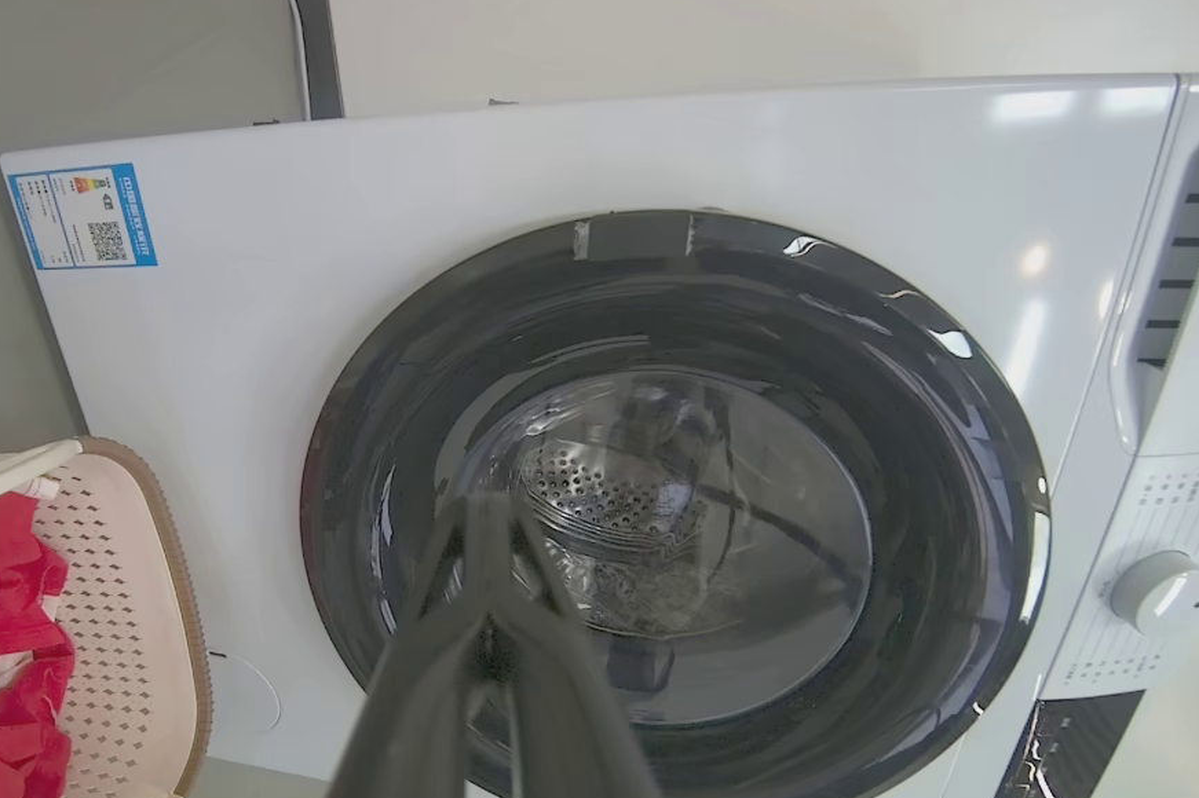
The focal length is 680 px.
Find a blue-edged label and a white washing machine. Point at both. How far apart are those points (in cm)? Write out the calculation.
Blue-edged label: pixel (77, 204), depth ≈ 44.1 cm
White washing machine: pixel (861, 341), depth ≈ 37.0 cm
Gap across the image ≈ 49.0 cm
Depth gap = 44.1 - 37.0 = 7.1 cm
Total distance = √(gap across the image² + depth gap²) = √(49.0² + 7.1²) = 49.5 cm
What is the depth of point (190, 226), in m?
0.432
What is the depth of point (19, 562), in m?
0.440
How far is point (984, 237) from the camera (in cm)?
35.1
